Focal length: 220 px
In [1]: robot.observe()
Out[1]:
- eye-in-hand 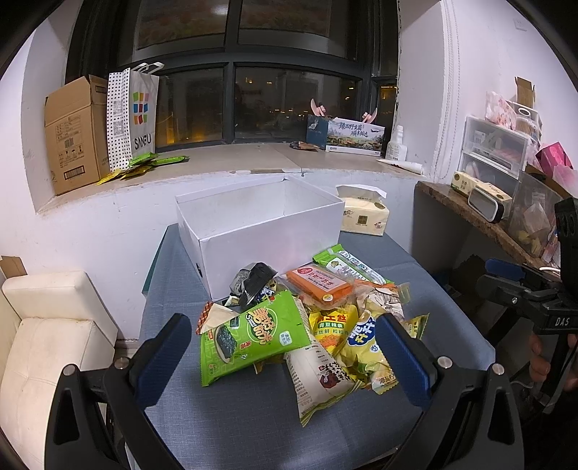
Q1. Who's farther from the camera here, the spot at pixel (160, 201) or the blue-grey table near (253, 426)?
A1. The spot at pixel (160, 201) is the farther one.

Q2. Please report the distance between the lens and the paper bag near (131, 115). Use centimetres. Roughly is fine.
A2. I'd say 55cm.

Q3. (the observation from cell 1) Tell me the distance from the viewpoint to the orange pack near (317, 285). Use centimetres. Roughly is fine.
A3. Around 32cm.

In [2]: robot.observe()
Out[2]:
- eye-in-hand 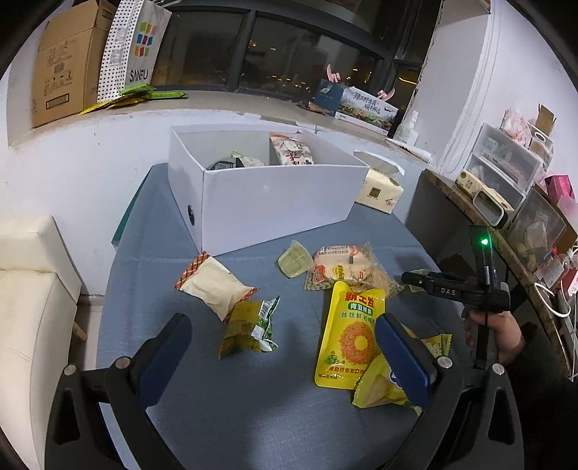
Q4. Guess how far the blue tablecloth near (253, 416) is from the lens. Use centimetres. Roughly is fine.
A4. Approximately 15cm.

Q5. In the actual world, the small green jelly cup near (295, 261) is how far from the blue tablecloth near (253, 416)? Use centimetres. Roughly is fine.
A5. Around 18cm.

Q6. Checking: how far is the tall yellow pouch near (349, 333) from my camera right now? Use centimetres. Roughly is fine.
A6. Estimated at 21cm.

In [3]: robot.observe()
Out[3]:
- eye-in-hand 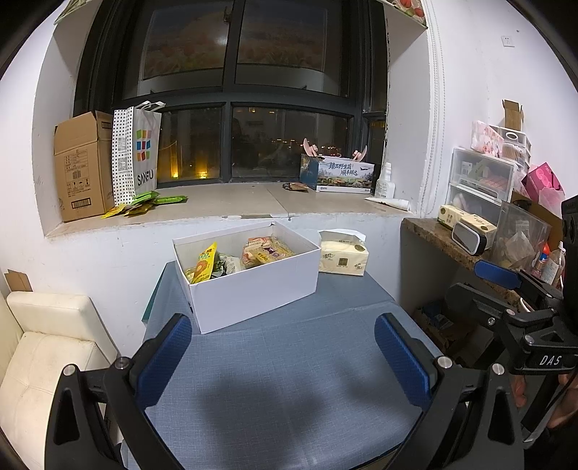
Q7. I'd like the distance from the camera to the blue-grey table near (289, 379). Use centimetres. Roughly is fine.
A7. Close to 31cm.

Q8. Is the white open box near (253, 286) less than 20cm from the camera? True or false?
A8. False

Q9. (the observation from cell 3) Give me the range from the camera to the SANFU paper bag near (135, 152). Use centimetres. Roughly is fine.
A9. It's 66cm away.

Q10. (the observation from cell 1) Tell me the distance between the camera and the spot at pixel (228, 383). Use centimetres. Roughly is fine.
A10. Depth: 23cm.

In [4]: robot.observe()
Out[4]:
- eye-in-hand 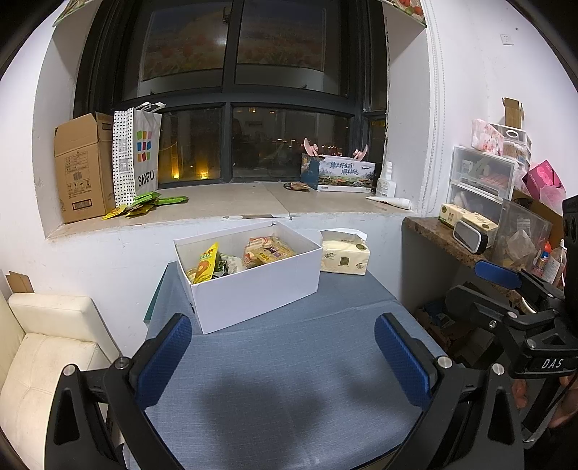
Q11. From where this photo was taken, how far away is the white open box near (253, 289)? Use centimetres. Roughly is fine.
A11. I'd say 40cm.

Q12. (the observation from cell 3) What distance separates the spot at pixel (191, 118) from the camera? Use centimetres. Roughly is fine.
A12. 88cm, roughly.

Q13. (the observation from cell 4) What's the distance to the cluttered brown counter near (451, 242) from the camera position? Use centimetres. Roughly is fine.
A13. I'd say 56cm.

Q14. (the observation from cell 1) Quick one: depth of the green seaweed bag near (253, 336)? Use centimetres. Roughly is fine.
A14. The depth is 24cm.

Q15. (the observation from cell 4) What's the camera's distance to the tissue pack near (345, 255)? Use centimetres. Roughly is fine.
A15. Somewhere near 57cm.

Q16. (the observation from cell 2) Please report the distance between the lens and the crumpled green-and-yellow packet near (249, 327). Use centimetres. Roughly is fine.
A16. Around 18cm.

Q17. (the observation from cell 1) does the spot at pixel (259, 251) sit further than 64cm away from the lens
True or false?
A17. False

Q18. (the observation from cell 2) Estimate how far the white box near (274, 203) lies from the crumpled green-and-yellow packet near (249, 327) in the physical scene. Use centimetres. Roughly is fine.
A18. About 15cm.

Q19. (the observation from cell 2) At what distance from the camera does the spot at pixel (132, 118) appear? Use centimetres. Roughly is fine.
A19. Looks like 33cm.

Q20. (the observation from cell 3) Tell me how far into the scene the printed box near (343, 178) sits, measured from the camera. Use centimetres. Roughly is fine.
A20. About 95cm from the camera.

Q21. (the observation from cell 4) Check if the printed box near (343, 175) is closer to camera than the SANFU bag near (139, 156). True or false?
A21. False

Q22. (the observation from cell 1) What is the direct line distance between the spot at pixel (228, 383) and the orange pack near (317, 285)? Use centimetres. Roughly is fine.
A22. About 19cm, straight-line.

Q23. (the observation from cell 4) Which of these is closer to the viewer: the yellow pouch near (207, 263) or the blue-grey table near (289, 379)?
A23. That's the blue-grey table.

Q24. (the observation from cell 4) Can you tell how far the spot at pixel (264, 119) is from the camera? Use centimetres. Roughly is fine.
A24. 97cm, roughly.

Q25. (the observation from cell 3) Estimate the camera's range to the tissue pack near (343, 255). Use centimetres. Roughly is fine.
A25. Approximately 57cm.

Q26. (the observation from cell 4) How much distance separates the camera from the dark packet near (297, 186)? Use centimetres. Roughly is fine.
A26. It's 91cm away.

